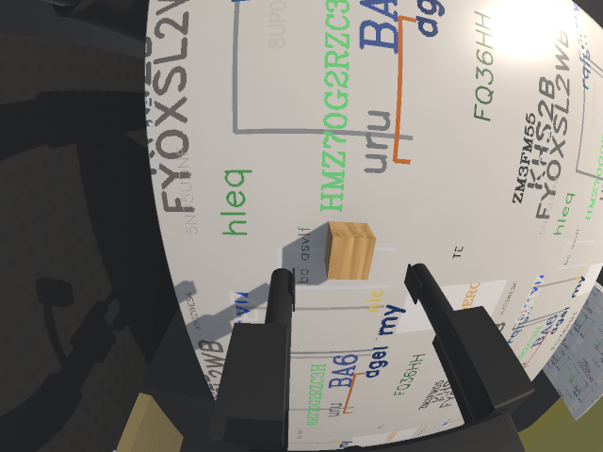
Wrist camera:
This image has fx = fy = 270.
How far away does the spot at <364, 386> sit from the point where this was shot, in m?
approx. 0.311 m
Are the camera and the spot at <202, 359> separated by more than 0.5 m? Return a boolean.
false
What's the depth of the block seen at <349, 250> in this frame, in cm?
approx. 19.1 cm
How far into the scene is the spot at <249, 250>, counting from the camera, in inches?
approx. 8.8 in
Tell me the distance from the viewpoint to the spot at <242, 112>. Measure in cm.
approx. 17.8 cm
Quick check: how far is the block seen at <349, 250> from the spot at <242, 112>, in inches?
approx. 5.0 in
